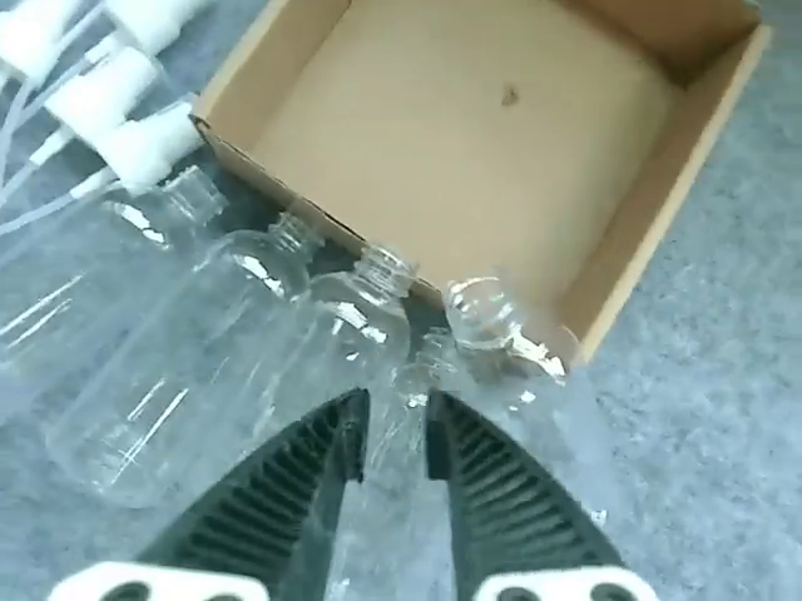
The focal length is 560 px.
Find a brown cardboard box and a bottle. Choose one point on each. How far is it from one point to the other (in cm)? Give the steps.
Brown cardboard box: pixel (528, 140), depth ≈ 23.6 cm
Bottle: pixel (157, 420), depth ≈ 20.7 cm
Offset across the image ≈ 17.9 cm
Depth offset = 23.6 - 20.7 = 2.9 cm
Distance = √(offset across the image² + depth offset²) = √(17.9² + 2.9²) = 18.1 cm
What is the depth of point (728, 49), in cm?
22.4
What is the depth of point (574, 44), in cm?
24.4
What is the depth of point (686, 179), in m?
0.197
